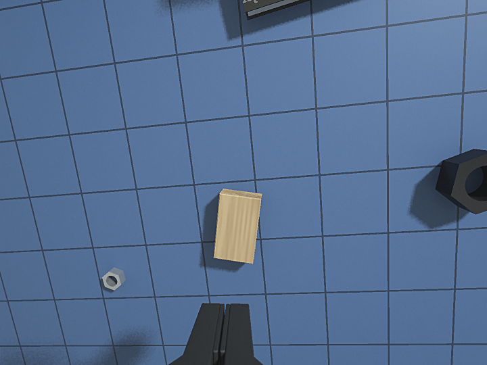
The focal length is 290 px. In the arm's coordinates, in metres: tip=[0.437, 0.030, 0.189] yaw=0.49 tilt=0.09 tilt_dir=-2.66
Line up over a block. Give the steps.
Block: pixel (237, 226)
Going straight down, the gripper lands at: (244, 243)
Gap right in the image ≈ -0.006 m
Gap up in the image ≈ 0.014 m
Image right, in the arm's axes = (cos(yaw), sin(yaw)) = (cos(0.49), sin(0.49)) = (0.882, 0.471)
Image up, in the arm's axes = (-sin(yaw), cos(yaw)) = (-0.471, 0.882)
Move = gap right × image right + gap up × image up = -0.006 × (0.882, 0.471) + 0.014 × (-0.471, 0.882) = (-0.012, 0.010) m
Goal = tip + move = (0.437, 0.030) + (-0.012, 0.010) = (0.425, 0.040) m
Length of the move = √((-0.012)² + 0.010²) = 0.016 m
Already lined up (within 0.02 m)? 0.016 < 0.02, so yes
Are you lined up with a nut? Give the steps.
Nut: pixel (111, 282)
Going straight down, the gripper lands at: (244, 243)
Gap right in the image ≈ -0.124 m
Gap up in the image ≈ -0.050 m
Image right, in the arm's axes = (cos(yaw), sin(yaw)) = (cos(0.49), sin(0.49)) = (0.882, 0.471)
Image up, in the arm's axes = (-sin(yaw), cos(yaw)) = (-0.471, 0.882)
Move = gap right × image right + gap up × image up = -0.124 × (0.882, 0.471) + (-0.050) × (-0.471, 0.882) = (-0.086, -0.103) m
Goal = tip + move = (0.437, 0.030) + (-0.086, -0.103) = (0.351, -0.073) m
Length of the move = √((-0.086)² + (-0.103)²) = 0.134 m
Lined up (within 0.02 m)? 0.134 ≥ 0.02, so no
